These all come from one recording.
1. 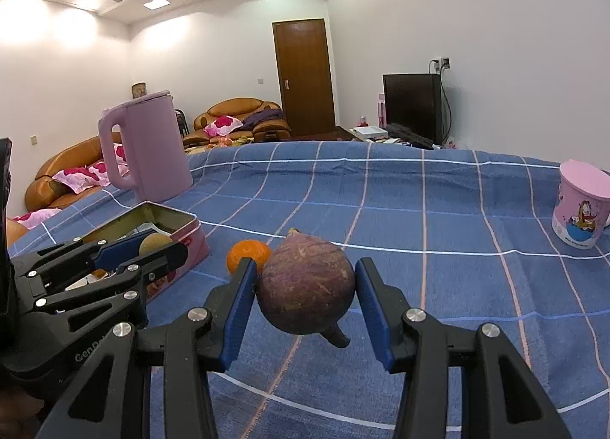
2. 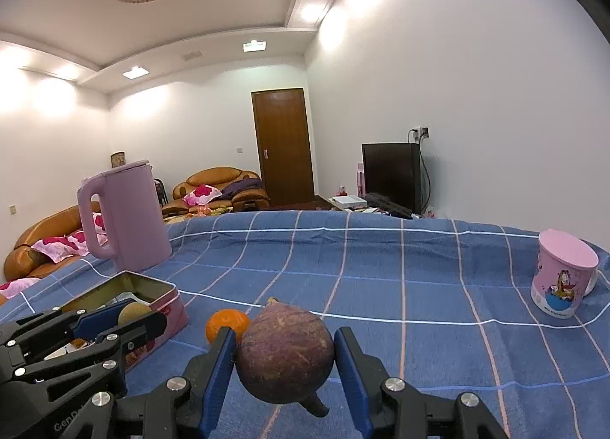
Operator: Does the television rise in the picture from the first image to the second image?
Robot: no
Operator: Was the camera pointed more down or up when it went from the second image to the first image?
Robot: down
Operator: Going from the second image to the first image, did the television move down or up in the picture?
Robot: up
